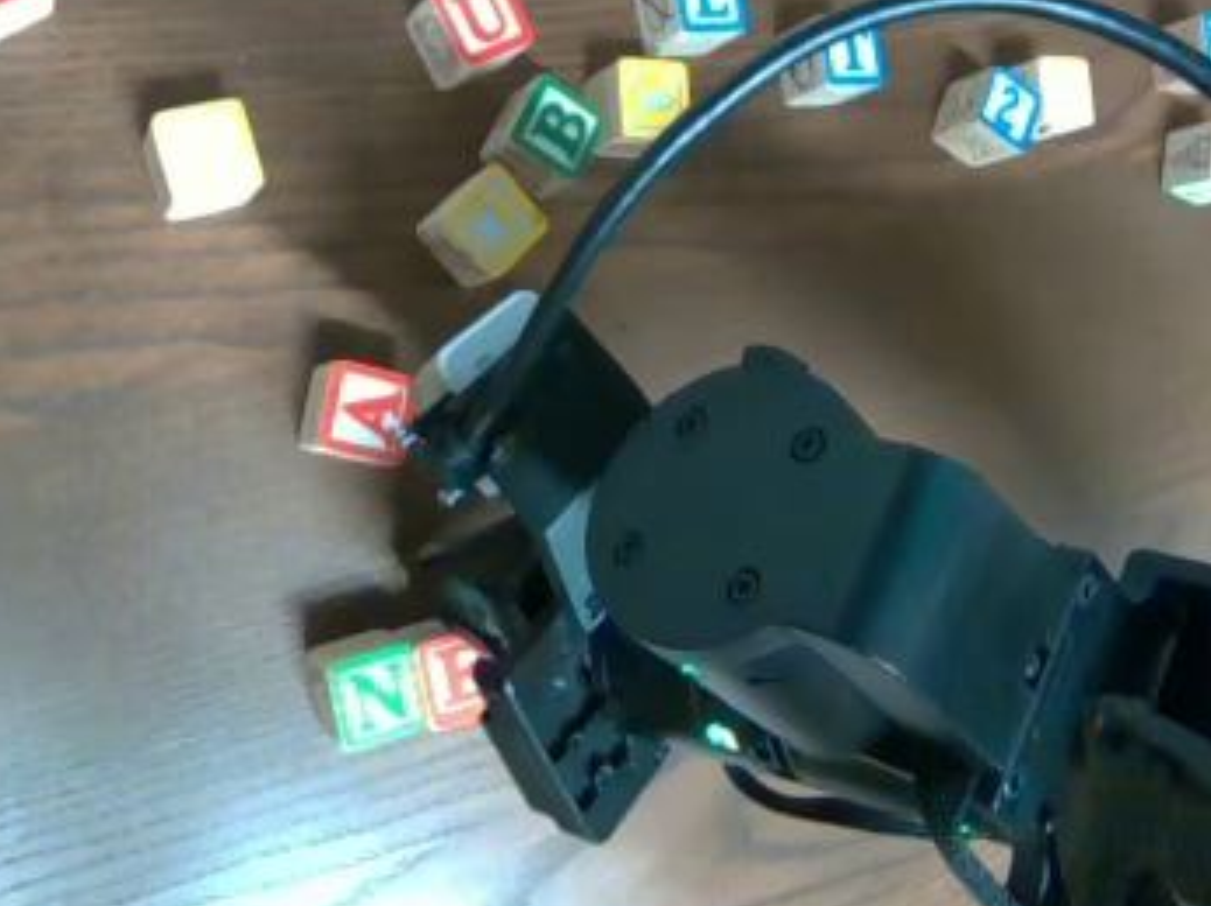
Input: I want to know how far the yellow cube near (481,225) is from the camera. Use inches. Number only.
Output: 15.6
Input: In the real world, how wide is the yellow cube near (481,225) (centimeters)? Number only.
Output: 3.7
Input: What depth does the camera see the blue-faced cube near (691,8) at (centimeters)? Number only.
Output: 43.6
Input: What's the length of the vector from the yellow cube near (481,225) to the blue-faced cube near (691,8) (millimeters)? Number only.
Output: 125
